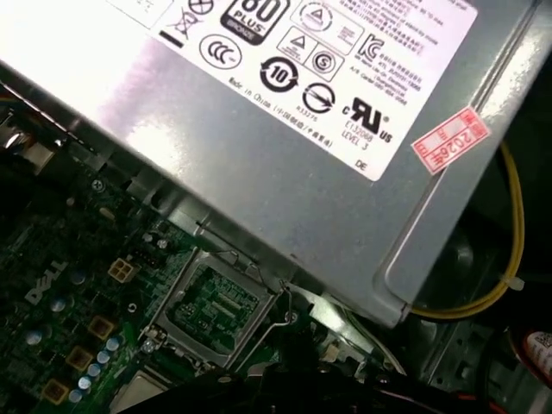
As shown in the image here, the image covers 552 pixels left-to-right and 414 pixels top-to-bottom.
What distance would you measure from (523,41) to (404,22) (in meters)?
0.03

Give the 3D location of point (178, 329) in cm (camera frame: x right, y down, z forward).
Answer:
(-5.3, 6.5, 18.6)

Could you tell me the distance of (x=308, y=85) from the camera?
6.1cm

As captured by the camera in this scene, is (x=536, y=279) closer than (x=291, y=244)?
No

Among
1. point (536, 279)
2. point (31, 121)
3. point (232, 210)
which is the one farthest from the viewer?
point (536, 279)

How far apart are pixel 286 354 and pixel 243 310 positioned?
71 millimetres

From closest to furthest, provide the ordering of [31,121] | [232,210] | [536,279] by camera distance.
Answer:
[232,210]
[31,121]
[536,279]

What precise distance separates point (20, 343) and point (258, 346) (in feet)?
0.41

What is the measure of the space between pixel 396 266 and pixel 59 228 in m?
0.19

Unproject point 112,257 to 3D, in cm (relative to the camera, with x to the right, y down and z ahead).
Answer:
(-9.1, 2.6, 18.8)

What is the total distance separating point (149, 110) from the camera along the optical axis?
0.06 meters

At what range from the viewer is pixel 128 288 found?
0.612 feet

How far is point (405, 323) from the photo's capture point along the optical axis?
208mm

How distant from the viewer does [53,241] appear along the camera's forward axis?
18.7 centimetres

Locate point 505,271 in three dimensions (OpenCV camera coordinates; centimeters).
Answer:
(9.5, 2.5, 14.0)

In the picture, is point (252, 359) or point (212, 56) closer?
point (212, 56)

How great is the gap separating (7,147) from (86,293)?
82 millimetres

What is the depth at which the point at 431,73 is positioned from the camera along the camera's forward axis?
0.211 ft

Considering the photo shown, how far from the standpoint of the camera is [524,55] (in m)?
0.07

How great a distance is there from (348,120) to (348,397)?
7.4cm

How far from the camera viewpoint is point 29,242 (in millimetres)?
185

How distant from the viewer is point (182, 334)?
7.29 inches

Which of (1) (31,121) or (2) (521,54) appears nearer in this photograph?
(2) (521,54)
